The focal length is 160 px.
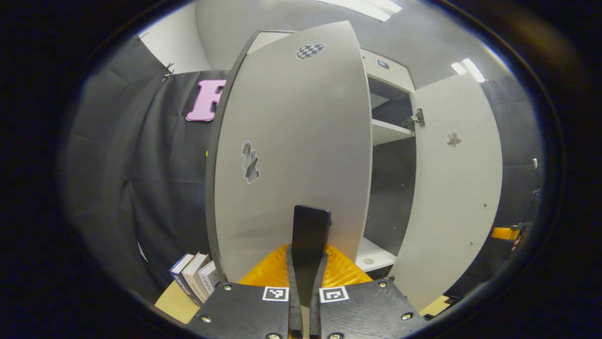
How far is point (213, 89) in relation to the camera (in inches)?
28.31

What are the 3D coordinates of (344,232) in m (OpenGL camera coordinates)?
(0.035, -0.057, -0.116)

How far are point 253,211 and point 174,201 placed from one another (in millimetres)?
762

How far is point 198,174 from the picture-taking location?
0.666m

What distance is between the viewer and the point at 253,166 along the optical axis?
160 millimetres

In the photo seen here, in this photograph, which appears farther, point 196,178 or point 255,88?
point 196,178

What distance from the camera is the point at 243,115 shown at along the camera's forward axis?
170 mm

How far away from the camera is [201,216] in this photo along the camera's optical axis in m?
0.645

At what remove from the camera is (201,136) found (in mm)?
690

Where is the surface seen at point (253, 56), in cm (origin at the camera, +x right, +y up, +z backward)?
(-7.6, 19.9, -18.2)

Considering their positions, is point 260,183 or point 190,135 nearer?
point 260,183

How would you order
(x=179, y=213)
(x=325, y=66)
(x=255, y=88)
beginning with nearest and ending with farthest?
(x=325, y=66), (x=255, y=88), (x=179, y=213)

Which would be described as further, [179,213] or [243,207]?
[179,213]

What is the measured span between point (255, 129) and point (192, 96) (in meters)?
0.903

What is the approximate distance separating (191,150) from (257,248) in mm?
752

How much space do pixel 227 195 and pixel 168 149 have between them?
790 mm

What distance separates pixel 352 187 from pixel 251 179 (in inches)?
3.95

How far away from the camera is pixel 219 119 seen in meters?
0.175

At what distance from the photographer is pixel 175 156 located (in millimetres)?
638

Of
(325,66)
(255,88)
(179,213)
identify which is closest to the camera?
(325,66)

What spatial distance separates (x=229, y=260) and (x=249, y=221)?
0.260 feet

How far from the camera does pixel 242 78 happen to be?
179mm

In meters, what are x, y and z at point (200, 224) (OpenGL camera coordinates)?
(-0.502, -0.309, -0.638)
